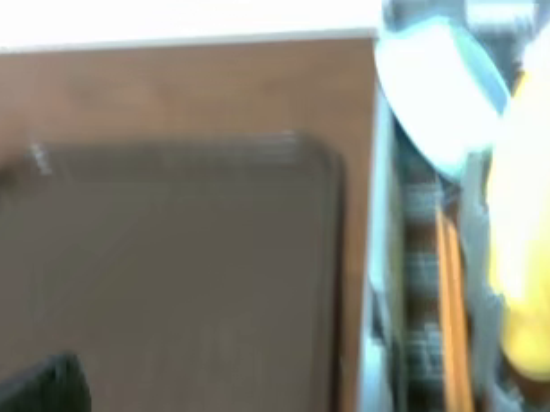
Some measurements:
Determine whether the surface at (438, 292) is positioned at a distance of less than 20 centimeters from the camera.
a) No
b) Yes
a
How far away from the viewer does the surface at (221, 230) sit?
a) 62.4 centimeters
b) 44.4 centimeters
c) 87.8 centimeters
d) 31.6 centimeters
b
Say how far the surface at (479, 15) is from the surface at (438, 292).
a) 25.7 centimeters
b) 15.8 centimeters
a
